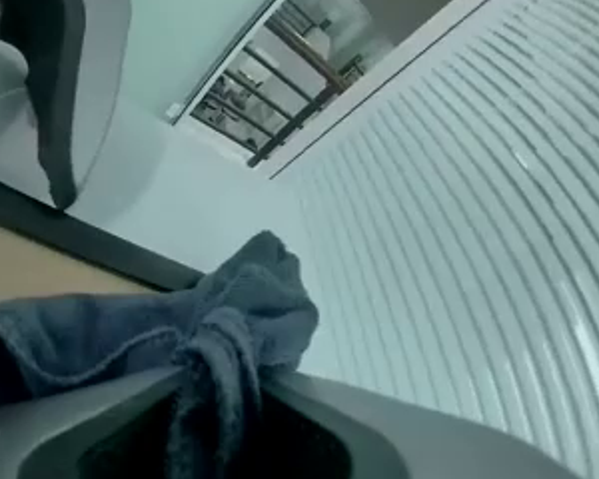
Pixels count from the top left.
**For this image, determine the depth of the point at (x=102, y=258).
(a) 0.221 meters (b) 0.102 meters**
(b) 0.102 meters

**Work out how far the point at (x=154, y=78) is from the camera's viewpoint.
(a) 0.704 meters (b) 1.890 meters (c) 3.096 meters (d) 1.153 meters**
(d) 1.153 meters

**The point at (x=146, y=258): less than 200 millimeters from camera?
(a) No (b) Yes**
(b) Yes

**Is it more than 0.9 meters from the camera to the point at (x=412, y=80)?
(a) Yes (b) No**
(b) No

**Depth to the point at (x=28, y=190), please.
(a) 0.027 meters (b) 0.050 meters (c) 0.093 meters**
(c) 0.093 meters

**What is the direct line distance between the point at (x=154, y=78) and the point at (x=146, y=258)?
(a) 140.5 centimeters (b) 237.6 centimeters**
(a) 140.5 centimeters

